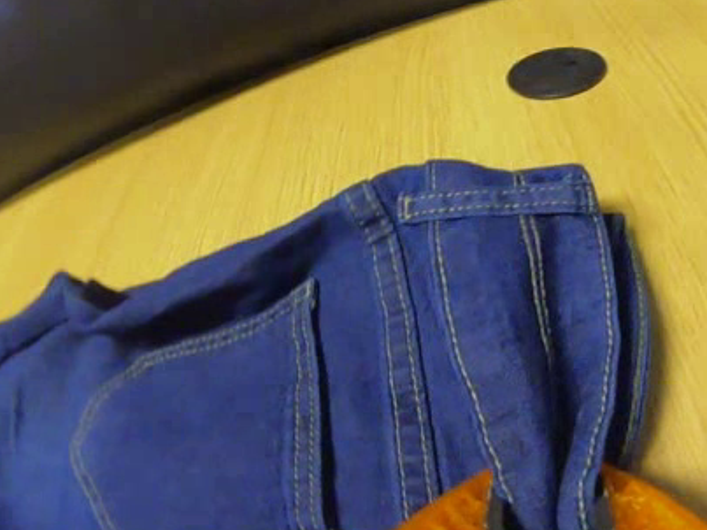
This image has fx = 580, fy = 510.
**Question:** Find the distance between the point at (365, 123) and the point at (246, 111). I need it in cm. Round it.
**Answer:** roughly 12cm

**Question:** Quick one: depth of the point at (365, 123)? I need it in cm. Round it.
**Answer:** roughly 32cm

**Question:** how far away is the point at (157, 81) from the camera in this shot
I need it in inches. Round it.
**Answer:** roughly 17in

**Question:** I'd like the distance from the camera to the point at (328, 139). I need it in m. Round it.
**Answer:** roughly 0.33m

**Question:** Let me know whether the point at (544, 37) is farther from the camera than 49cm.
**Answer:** no

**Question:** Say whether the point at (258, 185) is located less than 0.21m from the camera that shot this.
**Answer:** no

